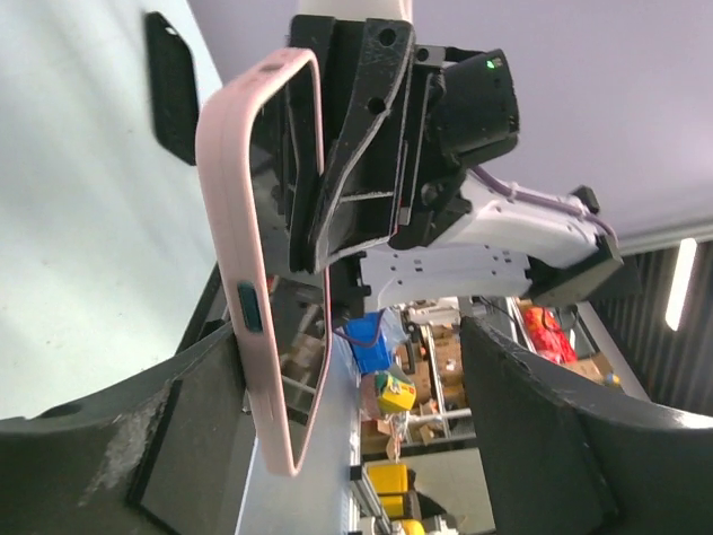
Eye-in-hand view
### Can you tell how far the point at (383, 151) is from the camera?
20.9 centimetres

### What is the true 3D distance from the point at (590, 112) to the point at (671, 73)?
12.3 centimetres

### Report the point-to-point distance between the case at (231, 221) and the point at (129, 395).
4.3 centimetres

